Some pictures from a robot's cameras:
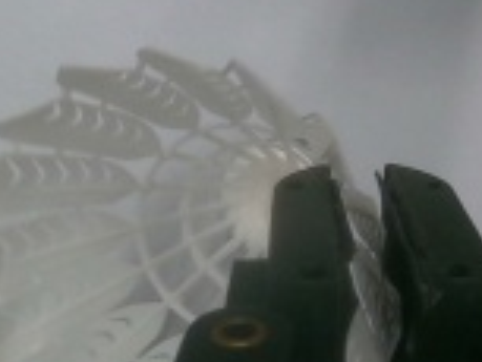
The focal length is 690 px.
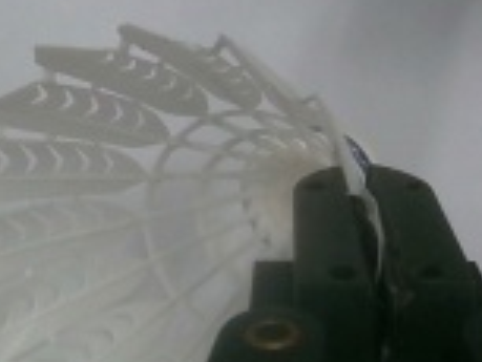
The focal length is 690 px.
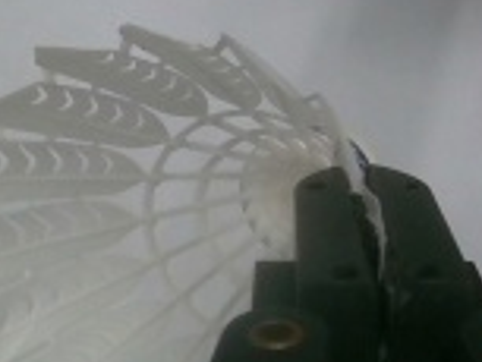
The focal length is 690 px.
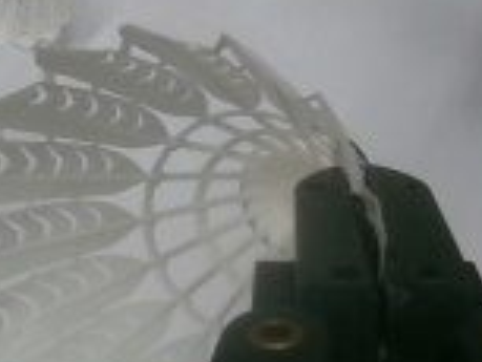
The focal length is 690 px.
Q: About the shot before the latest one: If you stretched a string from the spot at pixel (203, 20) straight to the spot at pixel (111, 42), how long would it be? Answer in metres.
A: Close to 0.03 m.
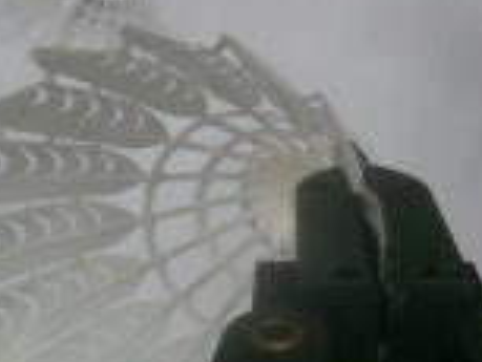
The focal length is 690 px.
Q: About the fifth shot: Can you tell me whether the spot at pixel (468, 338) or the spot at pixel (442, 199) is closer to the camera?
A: The spot at pixel (468, 338) is closest.
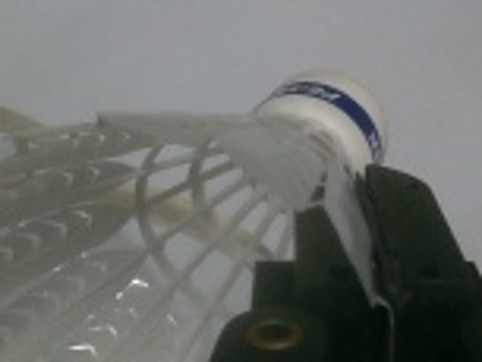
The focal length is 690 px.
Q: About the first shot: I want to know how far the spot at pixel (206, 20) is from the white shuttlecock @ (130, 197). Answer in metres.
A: Estimated: 0.06 m.
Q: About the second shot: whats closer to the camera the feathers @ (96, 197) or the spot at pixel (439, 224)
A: The spot at pixel (439, 224) is in front.
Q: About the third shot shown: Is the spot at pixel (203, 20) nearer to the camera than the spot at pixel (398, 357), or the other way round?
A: The spot at pixel (398, 357) is the nearer one.
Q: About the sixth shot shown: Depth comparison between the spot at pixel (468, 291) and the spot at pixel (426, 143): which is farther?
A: The spot at pixel (426, 143) is further.
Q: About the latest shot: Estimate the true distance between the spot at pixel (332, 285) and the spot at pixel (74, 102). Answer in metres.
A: About 0.32 m apart.
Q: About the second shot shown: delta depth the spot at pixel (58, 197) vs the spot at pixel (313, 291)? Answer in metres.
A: That's about 0.07 m.
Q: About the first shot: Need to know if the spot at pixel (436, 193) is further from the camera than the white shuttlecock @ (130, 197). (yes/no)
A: No
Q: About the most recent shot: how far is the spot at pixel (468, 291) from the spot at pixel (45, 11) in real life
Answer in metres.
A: About 0.37 m apart.
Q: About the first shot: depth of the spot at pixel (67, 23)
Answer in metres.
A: Approximately 0.18 m.
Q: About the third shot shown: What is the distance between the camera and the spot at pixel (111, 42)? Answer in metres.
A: Roughly 0.21 m.
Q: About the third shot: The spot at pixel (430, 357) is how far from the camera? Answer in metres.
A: That's 0.08 m.
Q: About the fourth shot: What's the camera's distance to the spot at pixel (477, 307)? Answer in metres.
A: Looks like 0.08 m.
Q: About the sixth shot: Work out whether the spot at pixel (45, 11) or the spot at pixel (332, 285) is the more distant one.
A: I'd go with the spot at pixel (45, 11).
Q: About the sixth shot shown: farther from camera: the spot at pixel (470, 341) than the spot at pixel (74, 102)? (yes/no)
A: No
